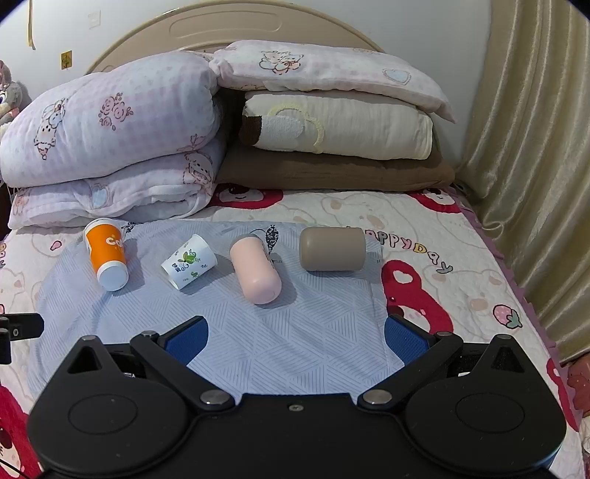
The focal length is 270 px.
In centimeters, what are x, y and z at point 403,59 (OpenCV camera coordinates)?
(43.2, -79.2, 83.7)

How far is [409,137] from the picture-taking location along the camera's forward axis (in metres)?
0.604

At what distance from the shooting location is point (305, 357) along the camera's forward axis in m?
0.368

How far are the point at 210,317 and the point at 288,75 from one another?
52.6 cm

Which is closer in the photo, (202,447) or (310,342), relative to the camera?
(202,447)

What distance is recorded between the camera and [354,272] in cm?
49.8

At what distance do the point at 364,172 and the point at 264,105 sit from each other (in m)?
0.305

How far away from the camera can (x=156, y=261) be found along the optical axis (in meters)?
0.480

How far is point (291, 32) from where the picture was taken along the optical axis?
0.732m

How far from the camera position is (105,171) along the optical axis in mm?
499

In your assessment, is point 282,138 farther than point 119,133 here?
Yes

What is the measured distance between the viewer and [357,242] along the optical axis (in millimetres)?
447

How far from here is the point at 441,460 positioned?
0.035 meters

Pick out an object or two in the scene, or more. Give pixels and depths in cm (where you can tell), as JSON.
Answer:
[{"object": "taupe cup", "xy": [331, 249], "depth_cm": 44.6}, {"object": "curtain", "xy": [534, 165]}, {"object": "orange paper cup", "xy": [106, 258], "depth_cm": 39.0}, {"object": "small white floral paper cup", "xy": [188, 261], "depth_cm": 41.3}, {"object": "pink bottle-like cup", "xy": [256, 271], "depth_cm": 40.8}]

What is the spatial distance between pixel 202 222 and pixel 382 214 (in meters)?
0.427

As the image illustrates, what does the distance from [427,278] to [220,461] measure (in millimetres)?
568

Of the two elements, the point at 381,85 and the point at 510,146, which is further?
the point at 510,146

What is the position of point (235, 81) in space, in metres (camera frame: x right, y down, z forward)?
(-0.139, -0.394, 0.520)
